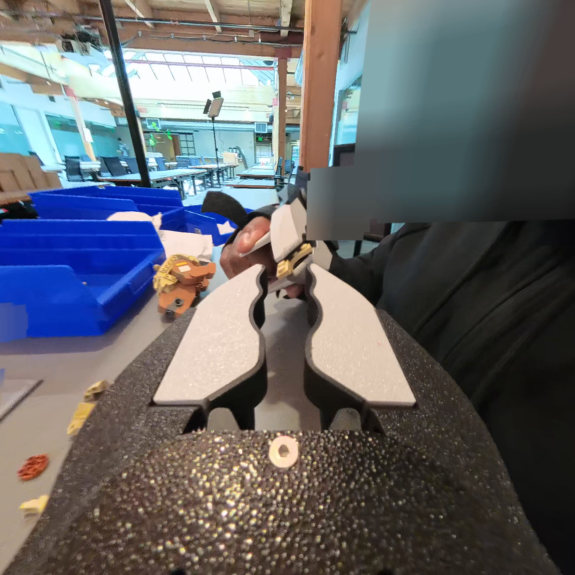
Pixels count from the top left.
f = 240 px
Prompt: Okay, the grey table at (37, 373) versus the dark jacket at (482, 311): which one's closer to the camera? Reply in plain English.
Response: From the camera's viewpoint, the closer of the grey table at (37, 373) and the dark jacket at (482, 311) is the dark jacket.

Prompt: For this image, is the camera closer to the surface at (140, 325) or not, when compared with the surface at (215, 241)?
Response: yes

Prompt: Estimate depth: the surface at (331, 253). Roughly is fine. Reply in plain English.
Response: The surface at (331, 253) sits 23 cm from the camera.

